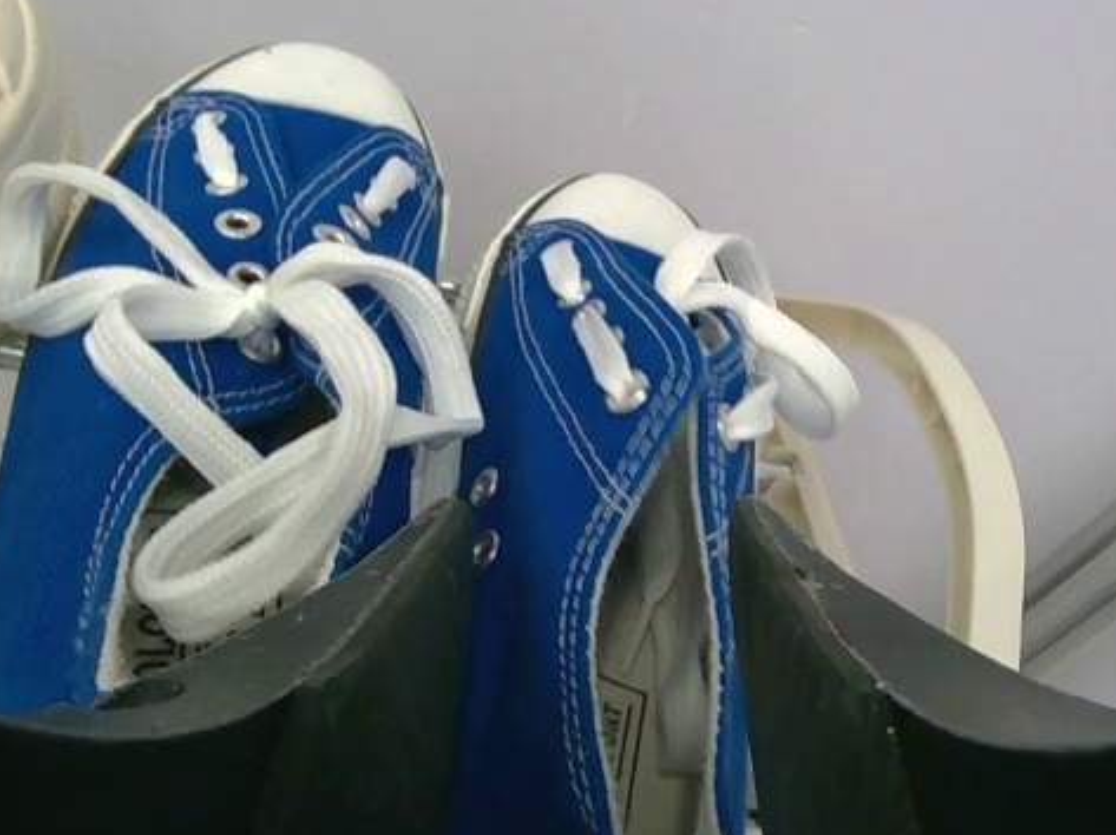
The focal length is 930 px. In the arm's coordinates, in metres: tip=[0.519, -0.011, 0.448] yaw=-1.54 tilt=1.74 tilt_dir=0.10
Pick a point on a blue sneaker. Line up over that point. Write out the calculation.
Blue sneaker: pixel (241, 395)
Going straight down, the gripper lands at: (585, 549)
Offset right in the image ≈ -0.061 m
Offset up in the image ≈ 0.028 m
Image right, in the arm's axes = (cos(yaw), sin(yaw)) = (cos(-1.54), sin(-1.54)) = (0.031, -1.000)
Image up, in the arm's axes = (-sin(yaw), cos(yaw)) = (1.000, 0.031)
Move = offset right × image right + offset up × image up = -0.061 × (0.031, -1.000) + 0.028 × (1.000, 0.031) = (0.026, 0.062) m
Target = tip + move = (0.519, -0.011) + (0.026, 0.062) = (0.545, 0.051) m
Length of the move = √(0.026² + 0.062²) = 0.067 m
Lined up to begin with (within 0.02 m)? 0.067 ≥ 0.02, so no
